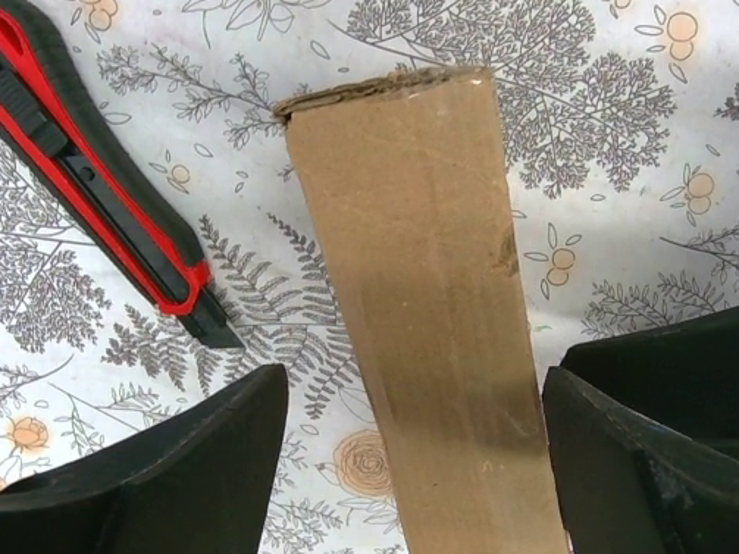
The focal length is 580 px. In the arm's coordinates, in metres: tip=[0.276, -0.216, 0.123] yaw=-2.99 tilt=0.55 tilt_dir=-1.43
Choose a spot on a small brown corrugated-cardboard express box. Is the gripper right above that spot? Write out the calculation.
Small brown corrugated-cardboard express box: pixel (397, 156)
Spot straight below the gripper: (415, 371)
Gap right in the picture ≈ -0.005 m
Gap up in the picture ≈ 0.056 m
Picture right, in the arm's axes = (cos(yaw), sin(yaw)) = (cos(-2.99), sin(-2.99)) = (-0.989, -0.151)
Picture up, in the arm's axes = (-sin(yaw), cos(yaw)) = (0.151, -0.989)
Move = gap right × picture right + gap up × picture up = -0.005 × (-0.989, -0.151) + 0.056 × (0.151, -0.989) = (0.013, -0.055) m
Target = tip + move = (0.276, -0.216) + (0.013, -0.055) = (0.289, -0.271) m
Distance to move = √(0.013² + (-0.055)²) = 0.057 m
Lined up (within 0.02 m)? 0.057 ≥ 0.02, so no
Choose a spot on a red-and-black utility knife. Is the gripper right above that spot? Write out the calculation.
Red-and-black utility knife: pixel (22, 80)
Spot straight below the gripper: (415, 371)
Gap right in the picture ≈ -0.146 m
Gap up in the picture ≈ 0.078 m
Picture right, in the arm's axes = (cos(yaw), sin(yaw)) = (cos(-2.99), sin(-2.99)) = (-0.989, -0.151)
Picture up, in the arm's axes = (-sin(yaw), cos(yaw)) = (0.151, -0.989)
Move = gap right × picture right + gap up × picture up = -0.146 × (-0.989, -0.151) + 0.078 × (0.151, -0.989) = (0.156, -0.055) m
Target = tip + move = (0.276, -0.216) + (0.156, -0.055) = (0.432, -0.271) m
Distance to move = √(0.156² + (-0.055)²) = 0.165 m
Lined up (within 0.02 m)? 0.165 ≥ 0.02, so no
